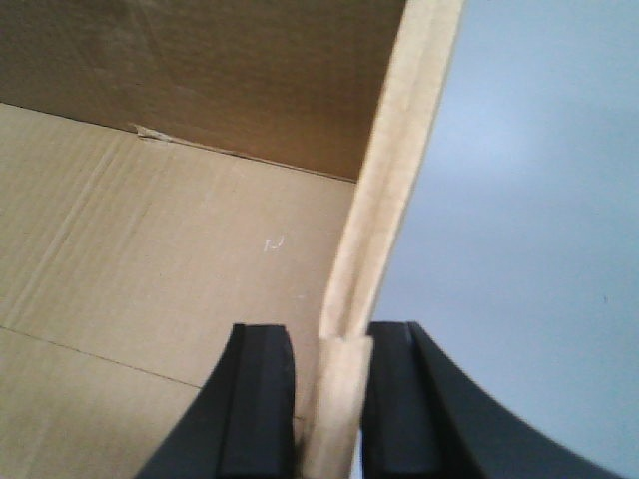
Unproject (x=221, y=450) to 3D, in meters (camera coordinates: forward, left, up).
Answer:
(0.073, 0.015, -0.033)

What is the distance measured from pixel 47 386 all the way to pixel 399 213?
0.904 ft

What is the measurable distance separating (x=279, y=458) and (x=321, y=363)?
1.9 centimetres

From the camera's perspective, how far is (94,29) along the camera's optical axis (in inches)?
9.84

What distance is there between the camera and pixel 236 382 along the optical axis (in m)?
0.089

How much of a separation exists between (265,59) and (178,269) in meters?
0.144

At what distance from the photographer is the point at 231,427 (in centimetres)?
7.8

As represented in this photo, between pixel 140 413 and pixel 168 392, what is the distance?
19 millimetres

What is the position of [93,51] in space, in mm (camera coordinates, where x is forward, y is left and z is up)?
(270, 122, 94)

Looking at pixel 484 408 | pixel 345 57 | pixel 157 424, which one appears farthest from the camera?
pixel 157 424

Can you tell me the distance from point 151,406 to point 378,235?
0.235m

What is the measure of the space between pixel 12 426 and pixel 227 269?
14.6 centimetres

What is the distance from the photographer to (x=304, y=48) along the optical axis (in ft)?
0.709

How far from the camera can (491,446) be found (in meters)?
0.067

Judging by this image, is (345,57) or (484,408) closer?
(484,408)

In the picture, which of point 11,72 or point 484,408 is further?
point 11,72

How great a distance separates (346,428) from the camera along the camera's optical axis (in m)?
0.087

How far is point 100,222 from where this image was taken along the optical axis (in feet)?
1.056

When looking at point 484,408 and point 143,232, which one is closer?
point 484,408

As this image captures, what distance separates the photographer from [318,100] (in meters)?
0.252

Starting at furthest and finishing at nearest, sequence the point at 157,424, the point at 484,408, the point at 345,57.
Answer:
the point at 157,424 → the point at 345,57 → the point at 484,408

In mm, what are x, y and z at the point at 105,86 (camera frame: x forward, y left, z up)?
(296, 127, 82)

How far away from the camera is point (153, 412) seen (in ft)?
0.911
